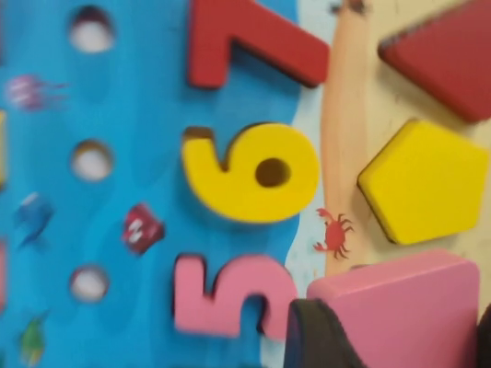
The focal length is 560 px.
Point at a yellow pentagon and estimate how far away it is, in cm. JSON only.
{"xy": [423, 180], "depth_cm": 16.0}
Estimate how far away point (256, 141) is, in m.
0.157
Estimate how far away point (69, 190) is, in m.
0.168
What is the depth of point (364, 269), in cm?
12.0
